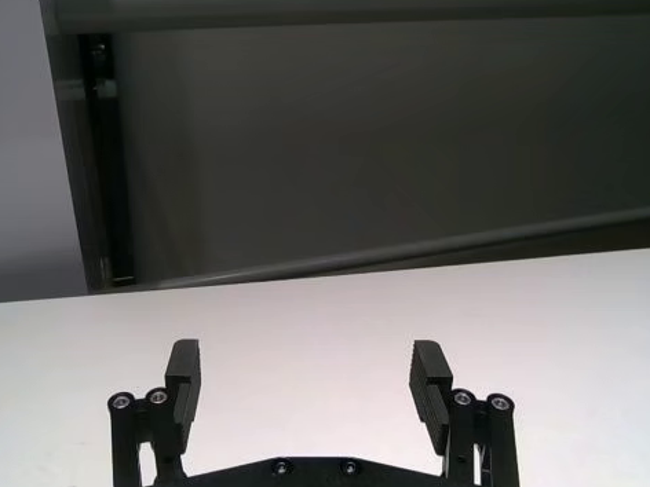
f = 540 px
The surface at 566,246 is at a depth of 0.956 m.
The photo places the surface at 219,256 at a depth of 0.906 m.
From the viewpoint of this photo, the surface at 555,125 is 1.038 m away.
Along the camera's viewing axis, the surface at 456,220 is 1.044 m out.
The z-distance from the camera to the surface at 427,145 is 0.955 m.
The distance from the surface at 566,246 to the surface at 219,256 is 0.591 m.
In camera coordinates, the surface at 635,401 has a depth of 0.331 m.
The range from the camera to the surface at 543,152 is 1.051 m.
